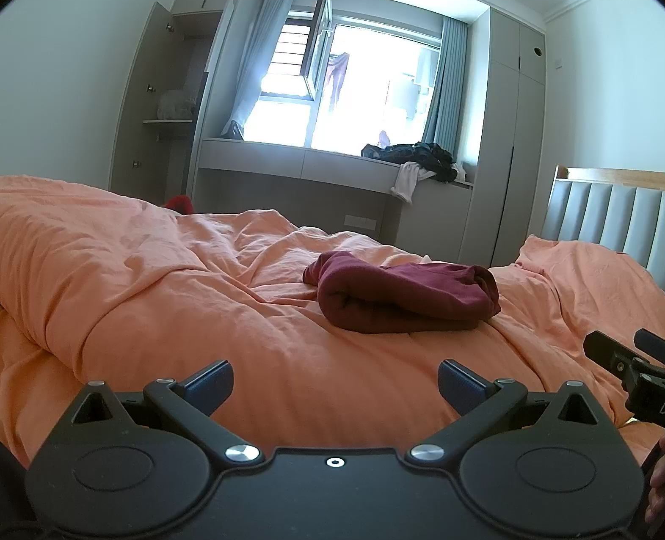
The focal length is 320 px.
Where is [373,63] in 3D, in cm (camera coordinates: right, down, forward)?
(37.8, -194.6, 250.6)

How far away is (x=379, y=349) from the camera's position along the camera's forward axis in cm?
29.7

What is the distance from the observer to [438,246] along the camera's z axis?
6.772 ft

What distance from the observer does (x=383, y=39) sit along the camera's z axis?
238.4 centimetres

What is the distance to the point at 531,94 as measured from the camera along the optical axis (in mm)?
1805

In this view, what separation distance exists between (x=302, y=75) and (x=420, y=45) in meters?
1.368

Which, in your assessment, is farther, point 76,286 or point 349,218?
point 349,218

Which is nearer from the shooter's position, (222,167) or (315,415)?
(315,415)

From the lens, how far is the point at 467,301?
327 mm

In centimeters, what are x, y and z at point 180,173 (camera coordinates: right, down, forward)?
(-127.8, -82.2, 237.1)

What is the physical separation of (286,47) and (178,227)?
2.269m

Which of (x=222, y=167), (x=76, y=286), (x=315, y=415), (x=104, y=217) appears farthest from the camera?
(x=222, y=167)

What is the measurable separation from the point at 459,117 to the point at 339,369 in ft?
8.606

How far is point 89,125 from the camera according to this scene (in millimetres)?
1269

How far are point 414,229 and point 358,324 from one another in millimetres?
1807

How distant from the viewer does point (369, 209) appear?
2.502 m

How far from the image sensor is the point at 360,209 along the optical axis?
98.59 inches

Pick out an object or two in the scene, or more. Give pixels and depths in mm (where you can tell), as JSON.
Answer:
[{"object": "orange duvet", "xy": [171, 282], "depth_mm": 319}, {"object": "grey padded headboard", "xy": [607, 219]}, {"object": "open wardrobe", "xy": [171, 100], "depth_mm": 1880}, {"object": "dark red garment", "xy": [400, 297], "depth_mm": 323}]
